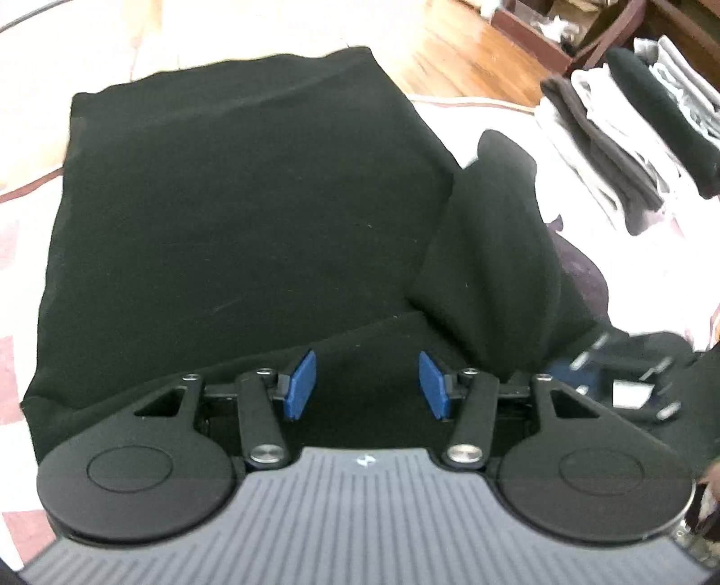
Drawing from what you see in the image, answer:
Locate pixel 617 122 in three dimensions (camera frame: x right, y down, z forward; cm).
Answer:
(34.1, -23.3, 31.6)

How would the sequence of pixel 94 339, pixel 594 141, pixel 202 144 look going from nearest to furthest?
pixel 94 339, pixel 202 144, pixel 594 141

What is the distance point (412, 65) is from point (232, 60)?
0.917 feet

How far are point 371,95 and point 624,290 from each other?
0.39 m

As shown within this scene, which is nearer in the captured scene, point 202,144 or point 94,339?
point 94,339

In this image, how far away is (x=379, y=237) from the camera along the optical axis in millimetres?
248

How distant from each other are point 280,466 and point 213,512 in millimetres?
19

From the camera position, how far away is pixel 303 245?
22.8 centimetres

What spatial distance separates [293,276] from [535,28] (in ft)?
3.58

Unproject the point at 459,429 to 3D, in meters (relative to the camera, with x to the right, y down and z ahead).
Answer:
(0.022, 0.033, 0.073)

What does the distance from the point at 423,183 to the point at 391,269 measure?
100 millimetres

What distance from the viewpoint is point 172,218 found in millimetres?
205

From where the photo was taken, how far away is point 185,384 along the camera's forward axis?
0.295 ft

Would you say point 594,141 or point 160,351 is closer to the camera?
point 160,351

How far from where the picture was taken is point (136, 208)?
0.20 meters

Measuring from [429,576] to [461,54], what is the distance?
29.81 inches

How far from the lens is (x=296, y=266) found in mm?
221

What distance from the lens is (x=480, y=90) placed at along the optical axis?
1.526 ft

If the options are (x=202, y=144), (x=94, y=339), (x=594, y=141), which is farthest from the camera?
(x=594, y=141)

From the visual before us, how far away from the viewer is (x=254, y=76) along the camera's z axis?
30.5 cm

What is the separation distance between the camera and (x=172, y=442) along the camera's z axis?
0.06 m

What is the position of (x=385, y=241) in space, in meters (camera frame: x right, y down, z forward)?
(0.013, -0.038, 0.248)

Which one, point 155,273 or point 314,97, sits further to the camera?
point 314,97
